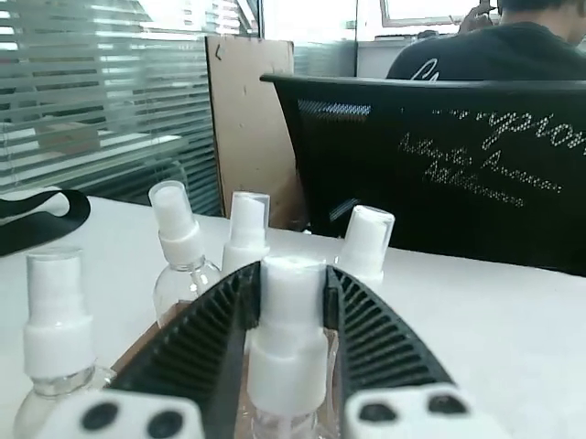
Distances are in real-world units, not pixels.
Prompt: Please estimate how far pixel [327, 61] lies from pixel [537, 310].
Response: 195.9 centimetres

Prompt: How far does pixel [337, 254] lie from the point of view of this shot?
Response: 49.4 centimetres

Prompt: If you measured from the camera, would pixel [327, 61] or pixel [509, 34] be closer?
Response: pixel [509, 34]

Prompt: What's the depth of pixel [223, 239] in this frame?
Response: 53.3 centimetres

